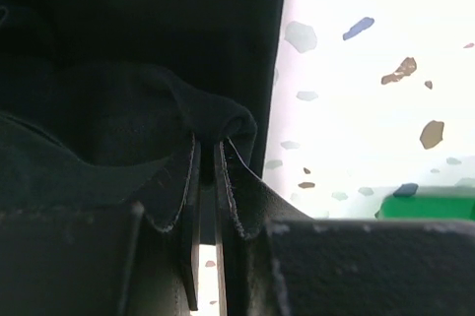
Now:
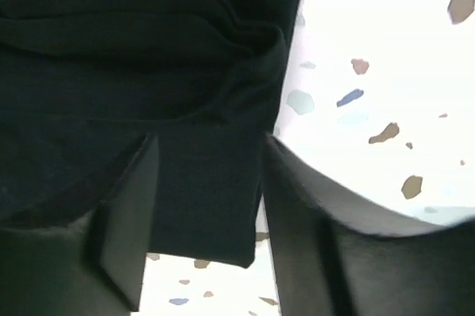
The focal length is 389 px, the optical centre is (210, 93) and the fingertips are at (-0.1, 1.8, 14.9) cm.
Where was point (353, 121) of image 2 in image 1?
[363, 56]
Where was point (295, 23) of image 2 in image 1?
out of view
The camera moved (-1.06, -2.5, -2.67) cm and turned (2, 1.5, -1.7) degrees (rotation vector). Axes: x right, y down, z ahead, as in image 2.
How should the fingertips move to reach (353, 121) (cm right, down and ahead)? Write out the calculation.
Same point in image 1: (363, 56)
Lens distortion: small
Without the rotation = (363, 56) rotated by (-2, -1.5, 1.7) degrees = (352, 74)
Parallax in y = 74 - 121 = -47 px
Pixels from centre = 74 - 93 = -19 px
Depth = (focal length * move down - pixels from centre * move ahead) / parallax = (389 * (-2.5) - (-19) * (-2.67)) / (-47) = (-972.5 - 50.73) / (-47) = -1023.23 / (-47) = 21.8 cm
Right of the camera = (x - centre x) * depth / focal length = (353 - 210) * 21.8 / 389 = 8.0 cm
Down from the camera = (y - centre y) * depth / focal length = (121 - 93) * 21.8 / 389 = 1.6 cm
Offset = (right, down, depth) - fingertips = (8.0, 1.6, 21.8) - (-0.1, 1.8, 14.9) = (8.1, -0.2, 6.9) cm
Is that point where the fingertips would close? no
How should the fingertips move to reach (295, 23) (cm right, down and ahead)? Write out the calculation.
Same point in image 1: out of view, so can't triangulate
Depth ~ 19.6 cm
Right of the camera = (x - centre x) * depth / focal length = (295 - 210) * 19.6 / 389 = 4.3 cm
Down from the camera = (y - centre y) * depth / focal length = (23 - 93) * 19.6 / 389 = -3.5 cm
Offset = (right, down, depth) - fingertips = (4.3, -3.5, 19.6) - (-0.1, 1.8, 14.9) = (4.4, -5.3, 4.7) cm
Is that point where the fingertips would close? no
